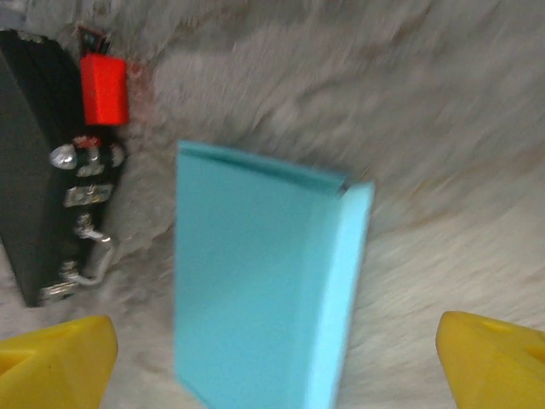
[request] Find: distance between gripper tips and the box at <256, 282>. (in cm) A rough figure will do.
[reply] 11 cm.
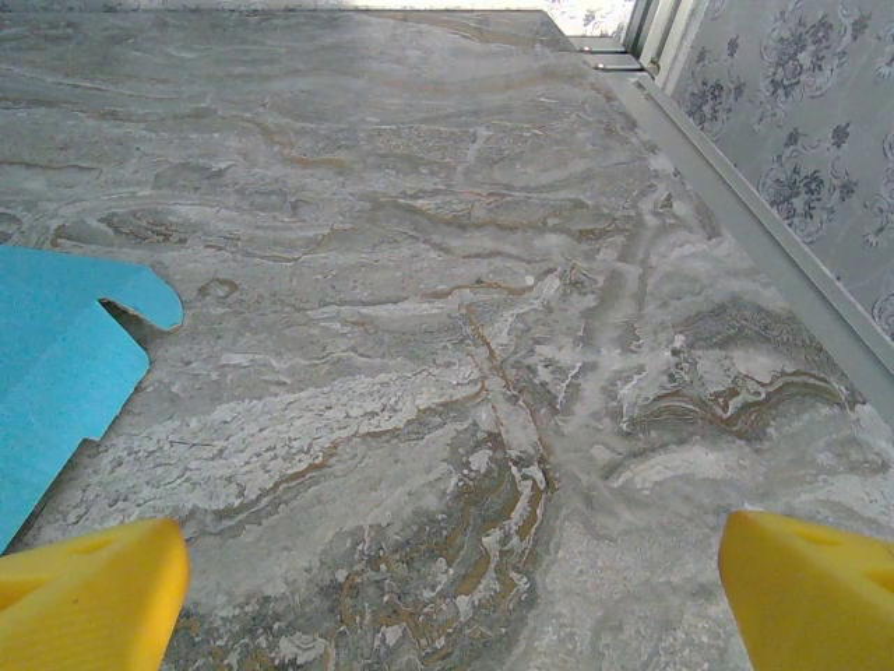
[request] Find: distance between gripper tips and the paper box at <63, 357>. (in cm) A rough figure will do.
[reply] 14 cm.
